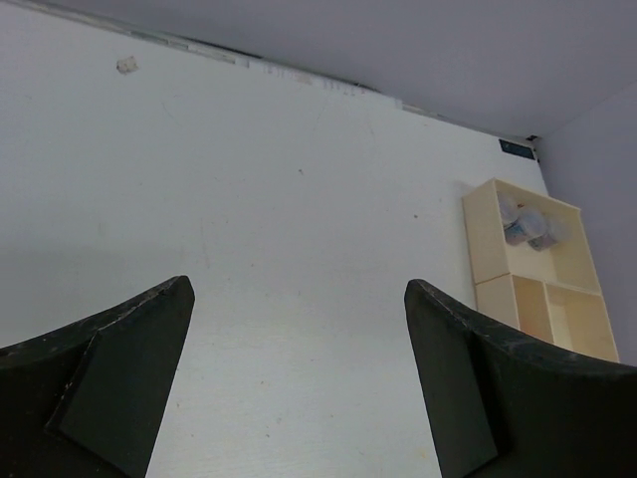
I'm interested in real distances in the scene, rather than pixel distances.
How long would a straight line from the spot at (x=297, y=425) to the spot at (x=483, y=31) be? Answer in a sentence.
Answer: As the crow flies, the spot at (x=297, y=425) to the spot at (x=483, y=31) is 642mm.
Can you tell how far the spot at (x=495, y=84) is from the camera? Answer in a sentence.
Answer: The distance from the camera to the spot at (x=495, y=84) is 731mm.
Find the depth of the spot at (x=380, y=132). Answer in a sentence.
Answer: Judging by eye, the spot at (x=380, y=132) is 669mm from the camera.
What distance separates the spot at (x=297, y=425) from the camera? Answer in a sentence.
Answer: The z-distance from the camera to the spot at (x=297, y=425) is 438mm.
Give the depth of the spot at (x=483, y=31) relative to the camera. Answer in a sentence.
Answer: Relative to the camera, the spot at (x=483, y=31) sits at a depth of 617mm.
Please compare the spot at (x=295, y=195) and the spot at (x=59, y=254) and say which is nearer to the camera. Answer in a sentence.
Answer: Between the spot at (x=295, y=195) and the spot at (x=59, y=254), the one that comes first in depth is the spot at (x=59, y=254).
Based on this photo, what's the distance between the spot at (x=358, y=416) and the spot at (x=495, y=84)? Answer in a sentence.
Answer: The vector from the spot at (x=358, y=416) to the spot at (x=495, y=84) has a length of 641mm.
